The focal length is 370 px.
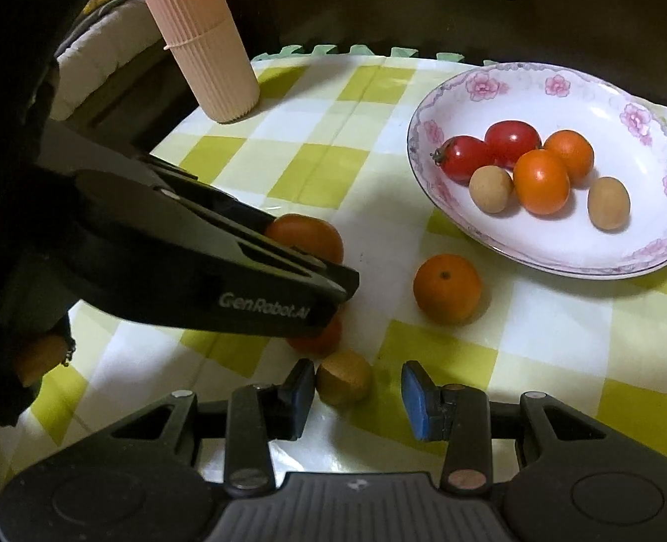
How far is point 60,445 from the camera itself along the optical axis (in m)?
0.183

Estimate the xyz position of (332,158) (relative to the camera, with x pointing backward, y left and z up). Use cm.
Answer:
(-25.6, 0.1, 8.0)

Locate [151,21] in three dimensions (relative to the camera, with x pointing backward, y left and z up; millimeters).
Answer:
(-291, 197, 263)

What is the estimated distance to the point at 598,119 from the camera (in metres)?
0.198

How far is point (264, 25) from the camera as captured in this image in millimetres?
368

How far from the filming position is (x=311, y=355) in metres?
0.182

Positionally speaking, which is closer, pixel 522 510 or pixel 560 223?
pixel 522 510

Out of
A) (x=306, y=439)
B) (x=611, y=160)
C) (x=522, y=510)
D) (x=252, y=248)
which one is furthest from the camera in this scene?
(x=611, y=160)

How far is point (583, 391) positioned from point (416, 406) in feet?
0.320

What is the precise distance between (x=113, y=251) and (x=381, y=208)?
0.180 meters

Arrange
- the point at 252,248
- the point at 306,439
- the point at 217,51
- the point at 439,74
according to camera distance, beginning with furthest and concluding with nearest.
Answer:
1. the point at 439,74
2. the point at 217,51
3. the point at 306,439
4. the point at 252,248

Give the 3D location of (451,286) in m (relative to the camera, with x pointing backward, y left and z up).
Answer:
(-0.160, -0.053, -0.007)

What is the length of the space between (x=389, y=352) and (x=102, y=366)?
188 mm

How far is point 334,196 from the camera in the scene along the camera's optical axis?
0.236 m

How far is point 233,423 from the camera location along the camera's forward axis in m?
0.076

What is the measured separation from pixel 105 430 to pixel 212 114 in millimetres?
309

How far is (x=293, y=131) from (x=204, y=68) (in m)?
0.096

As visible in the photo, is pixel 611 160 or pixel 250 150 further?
pixel 250 150

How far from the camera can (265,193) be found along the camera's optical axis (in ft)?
0.831

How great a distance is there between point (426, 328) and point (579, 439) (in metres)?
0.114

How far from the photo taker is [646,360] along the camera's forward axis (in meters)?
0.131

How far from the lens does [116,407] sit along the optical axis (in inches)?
7.53
